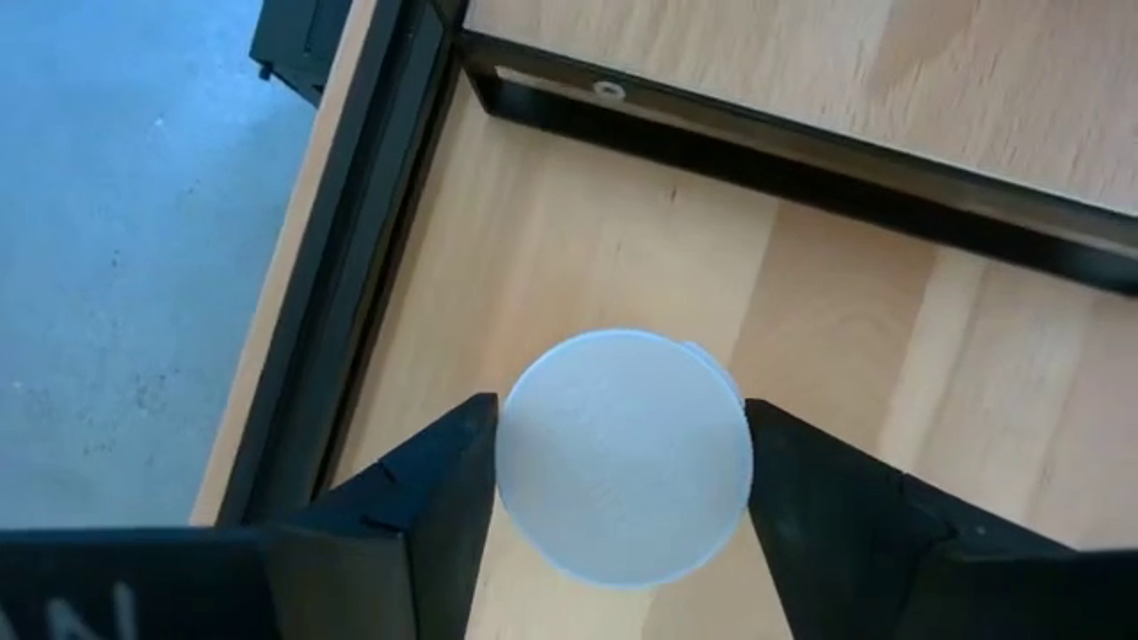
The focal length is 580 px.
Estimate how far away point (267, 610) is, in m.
0.04
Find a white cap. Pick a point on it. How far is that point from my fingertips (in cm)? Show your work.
Where the fingertips would meet: at (626, 425), depth ~ 11.0 cm
White cap: at (623, 454), depth ~ 9.6 cm
Ahead = object depth - fingertip depth = 9.6 - 11.0 = -1.4 cm
Right of the fingertips ~ -0.2 cm
Down from the fingertips ~ 0.3 cm
Straight-line distance = sqrt(ahead**2 + right**2 + down**2) = sqrt((-1.4)**2 + (-0.2)**2 + 0.3**2) = 1.4 cm
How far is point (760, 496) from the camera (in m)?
0.09
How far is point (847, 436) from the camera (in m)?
0.16
